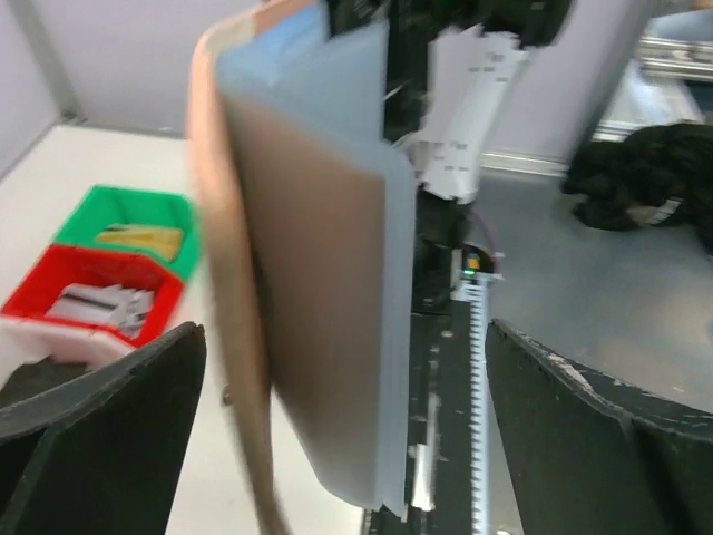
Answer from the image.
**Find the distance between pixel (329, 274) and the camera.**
That's 8.7 cm.

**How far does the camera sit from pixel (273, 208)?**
That's 8.7 cm.

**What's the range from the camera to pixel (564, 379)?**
9.5 cm, roughly.

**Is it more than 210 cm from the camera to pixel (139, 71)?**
no

